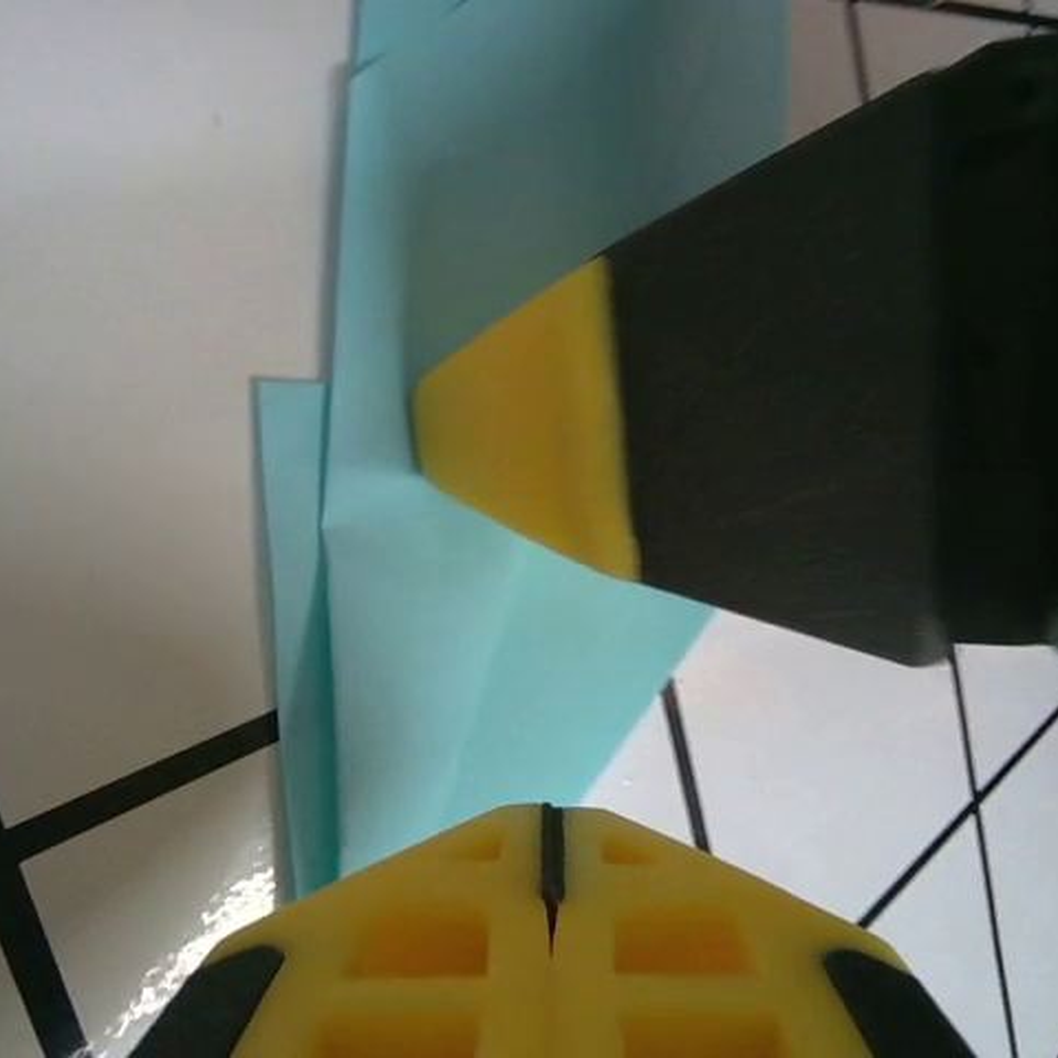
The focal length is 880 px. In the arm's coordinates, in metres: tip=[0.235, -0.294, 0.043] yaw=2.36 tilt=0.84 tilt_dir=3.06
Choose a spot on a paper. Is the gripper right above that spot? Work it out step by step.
Paper: pixel (479, 640)
Where the gripper would land: (391, 790)
Offset right in the picture ≈ 0.014 m
Offset up in the picture ≈ 0.020 m
Picture right, in the arm's axes = (cos(yaw), sin(yaw)) = (cos(2.36), sin(2.36)) = (-0.710, 0.704)
Picture up, in the arm's axes = (-sin(yaw), cos(yaw)) = (-0.704, -0.710)
Move = offset right × picture right + offset up × picture up = 0.014 × (-0.710, 0.704) + 0.020 × (-0.704, -0.710) = (-0.024, -0.004) m
Goal = tip + move = (0.235, -0.294) + (-0.024, -0.004) = (0.211, -0.298) m
Distance to move = √((-0.024)² + (-0.004)²) = 0.024 m
Lined up (within 0.02 m)? 0.024 ≥ 0.02, so no
